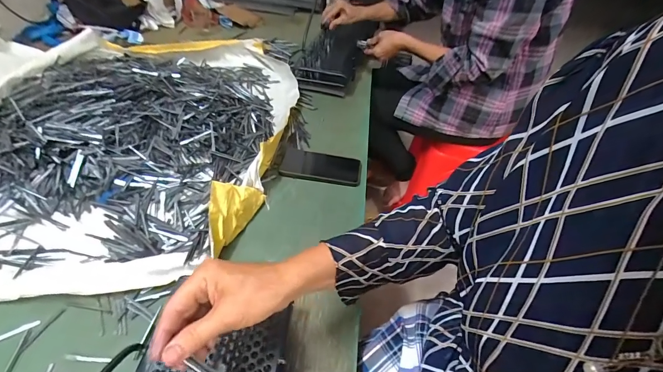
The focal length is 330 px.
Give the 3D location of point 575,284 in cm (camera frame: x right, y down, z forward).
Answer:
(16.6, 6.7, 22.8)

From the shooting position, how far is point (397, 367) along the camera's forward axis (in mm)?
444

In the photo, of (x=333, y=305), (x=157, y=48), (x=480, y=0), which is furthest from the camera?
(x=157, y=48)

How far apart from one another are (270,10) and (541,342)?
4.970 ft

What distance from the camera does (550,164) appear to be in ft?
0.82

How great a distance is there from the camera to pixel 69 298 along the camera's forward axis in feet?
1.49

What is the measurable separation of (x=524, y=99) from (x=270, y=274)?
0.88 meters

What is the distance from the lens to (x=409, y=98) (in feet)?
3.25

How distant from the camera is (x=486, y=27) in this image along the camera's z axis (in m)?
0.75

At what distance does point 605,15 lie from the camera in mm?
808

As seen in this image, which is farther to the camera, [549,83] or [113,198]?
[113,198]

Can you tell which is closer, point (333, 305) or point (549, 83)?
point (549, 83)

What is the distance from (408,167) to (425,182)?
278mm

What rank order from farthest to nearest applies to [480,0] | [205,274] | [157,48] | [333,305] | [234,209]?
[157,48]
[480,0]
[234,209]
[333,305]
[205,274]

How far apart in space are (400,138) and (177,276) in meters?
0.98

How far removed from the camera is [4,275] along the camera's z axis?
464mm

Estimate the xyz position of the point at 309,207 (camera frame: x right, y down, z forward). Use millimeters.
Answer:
(-41, 39, 621)

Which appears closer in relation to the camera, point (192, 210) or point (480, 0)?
point (192, 210)

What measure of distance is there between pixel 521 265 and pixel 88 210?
64.3cm

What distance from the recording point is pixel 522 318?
0.26 metres

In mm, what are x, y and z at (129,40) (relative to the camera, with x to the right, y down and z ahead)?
(-675, -488, 1085)

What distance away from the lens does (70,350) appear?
16.42 inches

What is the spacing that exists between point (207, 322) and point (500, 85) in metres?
0.89
